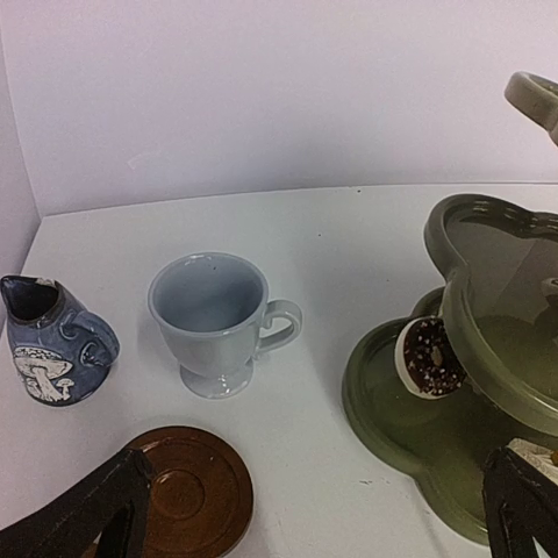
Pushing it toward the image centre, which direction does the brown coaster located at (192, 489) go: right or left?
right
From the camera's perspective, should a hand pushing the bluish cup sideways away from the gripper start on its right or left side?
right
